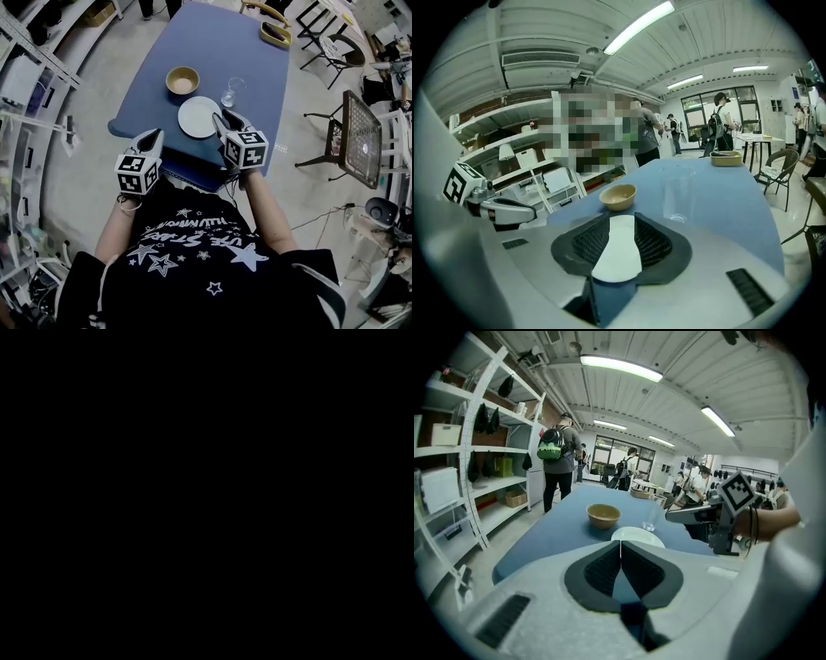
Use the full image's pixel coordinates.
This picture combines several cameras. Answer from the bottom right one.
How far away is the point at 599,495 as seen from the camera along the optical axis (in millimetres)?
620

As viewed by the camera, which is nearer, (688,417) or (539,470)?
(539,470)

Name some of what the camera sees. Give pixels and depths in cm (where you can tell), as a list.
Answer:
- green backpack (550, 445)
- plate (636, 535): 28.5 cm

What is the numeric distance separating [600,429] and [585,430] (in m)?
0.79

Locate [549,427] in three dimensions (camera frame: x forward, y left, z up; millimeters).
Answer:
(2079, 2056, 1887)

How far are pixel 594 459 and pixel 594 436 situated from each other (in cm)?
123.4

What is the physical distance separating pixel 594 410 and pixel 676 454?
5.01 metres

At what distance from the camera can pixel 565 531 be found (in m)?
0.24

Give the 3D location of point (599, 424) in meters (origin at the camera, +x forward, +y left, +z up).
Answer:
(4.008, 1.040, 3.302)

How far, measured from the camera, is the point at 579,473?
153.81 inches

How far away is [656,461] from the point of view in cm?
531.7

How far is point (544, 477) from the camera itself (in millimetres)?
1777

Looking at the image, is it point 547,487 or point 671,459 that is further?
point 671,459

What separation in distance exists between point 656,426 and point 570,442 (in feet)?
10.94

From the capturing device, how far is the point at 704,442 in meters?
2.82

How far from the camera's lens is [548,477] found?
4.024 feet

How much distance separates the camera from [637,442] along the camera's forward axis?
4.92 meters

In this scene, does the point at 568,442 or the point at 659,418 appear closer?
the point at 568,442
